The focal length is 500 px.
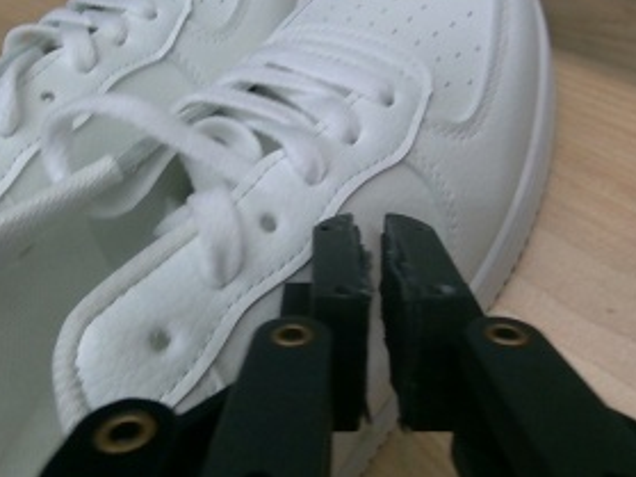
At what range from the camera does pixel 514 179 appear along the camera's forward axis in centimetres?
14.7

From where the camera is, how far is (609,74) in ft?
0.594

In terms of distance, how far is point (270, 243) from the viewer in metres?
0.099

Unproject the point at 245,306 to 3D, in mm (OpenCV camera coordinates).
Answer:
(-14, 13, 94)

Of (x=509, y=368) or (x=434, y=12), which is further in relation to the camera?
(x=434, y=12)

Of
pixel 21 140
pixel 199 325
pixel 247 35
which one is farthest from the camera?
pixel 247 35

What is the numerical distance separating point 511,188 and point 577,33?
0.092 meters

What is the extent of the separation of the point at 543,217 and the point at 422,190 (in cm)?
7.1

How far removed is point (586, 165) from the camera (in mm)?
171

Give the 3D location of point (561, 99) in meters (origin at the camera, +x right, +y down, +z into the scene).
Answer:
(0.092, -0.053, 0.183)

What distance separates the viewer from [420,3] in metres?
0.158

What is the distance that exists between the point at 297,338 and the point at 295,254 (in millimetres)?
29

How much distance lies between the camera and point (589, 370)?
148 millimetres

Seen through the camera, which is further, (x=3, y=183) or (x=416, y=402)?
(x=3, y=183)

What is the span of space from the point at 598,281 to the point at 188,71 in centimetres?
16.1

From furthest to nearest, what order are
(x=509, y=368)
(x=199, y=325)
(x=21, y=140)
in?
(x=21, y=140), (x=199, y=325), (x=509, y=368)

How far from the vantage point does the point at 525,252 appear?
16.7 centimetres

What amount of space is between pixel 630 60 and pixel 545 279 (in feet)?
0.302

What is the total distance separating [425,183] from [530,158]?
1.92 inches

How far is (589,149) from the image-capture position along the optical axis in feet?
0.568

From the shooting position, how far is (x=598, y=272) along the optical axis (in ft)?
0.517

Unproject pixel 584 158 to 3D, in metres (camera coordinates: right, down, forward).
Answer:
(0.095, -0.028, 0.173)

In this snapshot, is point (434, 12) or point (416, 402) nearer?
point (416, 402)
